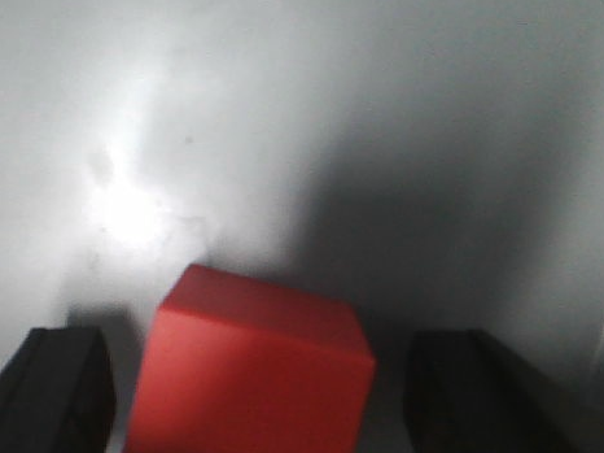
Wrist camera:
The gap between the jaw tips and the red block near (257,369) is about 0.7 in.
